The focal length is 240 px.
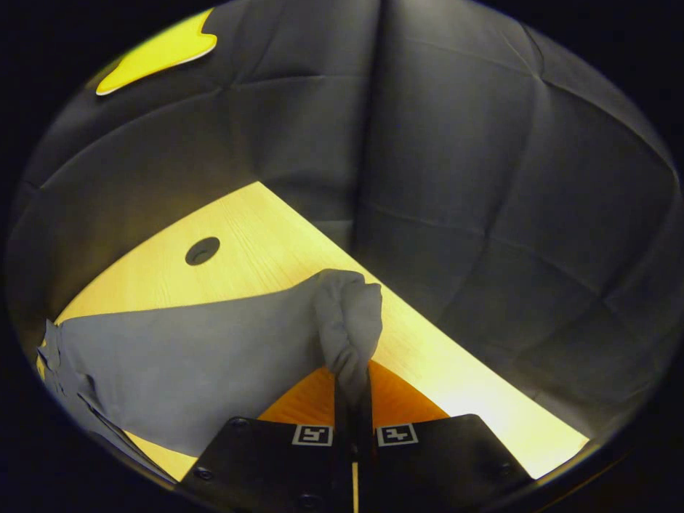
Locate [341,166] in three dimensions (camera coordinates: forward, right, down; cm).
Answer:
(48.4, -0.2, -22.7)

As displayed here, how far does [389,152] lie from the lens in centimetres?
39.5

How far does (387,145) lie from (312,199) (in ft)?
0.738

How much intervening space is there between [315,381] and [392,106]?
0.442 meters

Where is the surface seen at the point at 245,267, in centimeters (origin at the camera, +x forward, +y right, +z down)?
(28.7, -12.7, 1.5)

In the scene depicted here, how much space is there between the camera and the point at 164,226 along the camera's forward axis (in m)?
0.341

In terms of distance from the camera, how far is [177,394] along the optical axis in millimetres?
138

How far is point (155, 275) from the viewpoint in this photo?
28.3 centimetres

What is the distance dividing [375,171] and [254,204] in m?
0.250

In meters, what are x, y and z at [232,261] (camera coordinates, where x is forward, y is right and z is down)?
(0.295, -0.150, 0.007)

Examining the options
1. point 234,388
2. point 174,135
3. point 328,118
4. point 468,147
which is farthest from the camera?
point 328,118

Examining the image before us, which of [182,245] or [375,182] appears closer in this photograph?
[182,245]

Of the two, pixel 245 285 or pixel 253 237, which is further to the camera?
pixel 253 237

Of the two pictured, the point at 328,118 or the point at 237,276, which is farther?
the point at 328,118

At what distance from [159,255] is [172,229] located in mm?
70

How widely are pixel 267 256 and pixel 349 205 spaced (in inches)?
12.71

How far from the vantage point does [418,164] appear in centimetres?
37.5

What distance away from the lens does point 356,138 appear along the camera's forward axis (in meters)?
0.433

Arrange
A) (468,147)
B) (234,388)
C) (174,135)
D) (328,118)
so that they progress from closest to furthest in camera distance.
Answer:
(234,388) < (174,135) < (468,147) < (328,118)

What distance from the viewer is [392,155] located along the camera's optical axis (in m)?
0.393

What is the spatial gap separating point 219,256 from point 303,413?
0.942 feet

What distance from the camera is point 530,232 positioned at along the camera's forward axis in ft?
0.998

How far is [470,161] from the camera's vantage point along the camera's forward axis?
31.4cm
